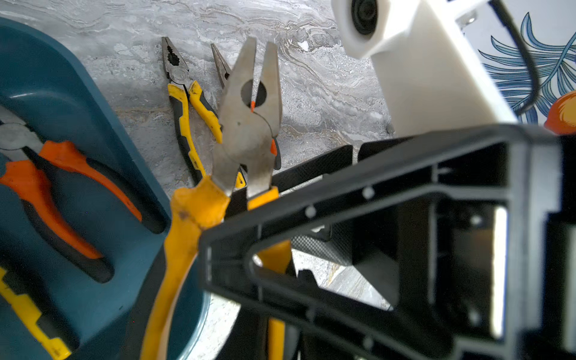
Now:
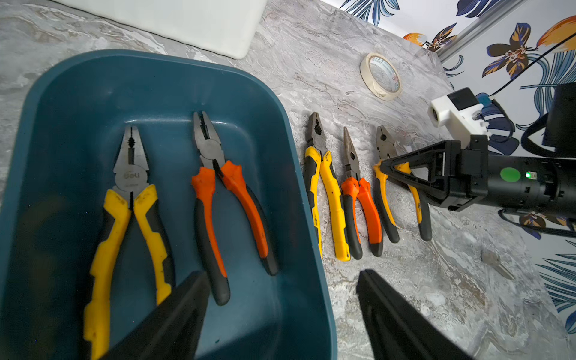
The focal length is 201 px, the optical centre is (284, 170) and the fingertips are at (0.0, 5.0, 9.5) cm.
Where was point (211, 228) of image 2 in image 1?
[57, 222]
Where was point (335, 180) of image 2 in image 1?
[211, 112]
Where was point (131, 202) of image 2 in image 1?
out of view
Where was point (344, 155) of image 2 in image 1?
[220, 80]
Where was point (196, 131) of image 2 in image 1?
out of view
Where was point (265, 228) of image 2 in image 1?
[130, 195]
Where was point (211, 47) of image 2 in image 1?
out of view
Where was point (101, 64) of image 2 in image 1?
out of view
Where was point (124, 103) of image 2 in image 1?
out of view
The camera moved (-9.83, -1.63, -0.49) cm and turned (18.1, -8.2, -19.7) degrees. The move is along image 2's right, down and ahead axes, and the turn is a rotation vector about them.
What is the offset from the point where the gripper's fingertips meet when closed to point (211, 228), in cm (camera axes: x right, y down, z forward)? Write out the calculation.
Same point in image 1: (57, 222)
Lens distortion: small
Without the rotation = (57, 222) rotated by (-18.1, 8.2, 19.7) degrees = (88, 209)
Parallax in x = 88 − 211 = -123 px
Pixels from centre = 88 − 284 = -196 px
Depth = (focal length × move right − pixels from centre × move ahead) / parallax = (201 × (-9.83) − (-196) × (-0.49)) / (-123) = (-1975.83 − 96.04) / (-123) = -2071.87 / (-123) = 16.8 cm
Right of the camera ≈ -6.1 cm
Down from the camera ≈ 4.6 cm
Offset = (right, down, depth) − fingertips = (-6.1, 4.6, 16.8) − (0.0, 5.0, 9.5) = (-6.1, -0.4, 7.3) cm
Would the fingertips close on that exact spot? no
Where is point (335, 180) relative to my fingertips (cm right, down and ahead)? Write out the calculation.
Same point in image 1: (211, 112)
Lens distortion: small
Without the rotation = (211, 112) rotated by (-18.1, 8.2, 19.7) degrees = (256, 162)
Parallax in x = 256 − 335 = -79 px
Pixels from centre = 256 − 284 = -28 px
Depth = (focal length × move right − pixels from centre × move ahead) / parallax = (201 × (-9.83) − (-28) × (-0.49)) / (-79) = (-1975.83 − 13.72) / (-79) = -1989.55 / (-79) = 25.2 cm
Right of the camera = (x − centre x) × depth / focal length = (335 − 284) × 25.2 / 201 = 6.4 cm
Down from the camera = (y − centre y) × depth / focal length = (180 − 170) × 25.2 / 201 = 1.3 cm
Offset = (right, down, depth) − fingertips = (6.4, 1.3, 25.2) − (0.0, 5.0, 9.5) = (6.4, -3.7, 15.7) cm
Would the fingertips close on that exact spot? no
